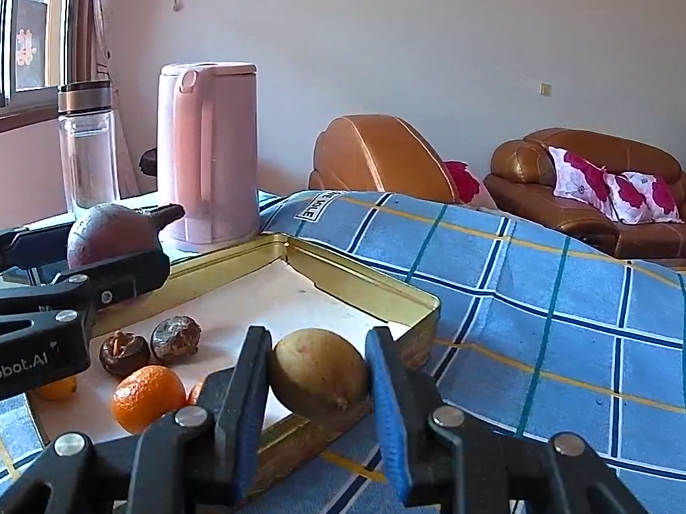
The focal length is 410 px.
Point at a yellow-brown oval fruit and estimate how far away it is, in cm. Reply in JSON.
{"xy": [319, 374], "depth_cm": 10.3}
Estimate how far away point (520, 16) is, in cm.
227.3
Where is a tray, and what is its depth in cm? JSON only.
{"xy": [267, 272], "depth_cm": 41.9}
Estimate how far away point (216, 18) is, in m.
2.22
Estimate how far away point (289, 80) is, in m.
2.40
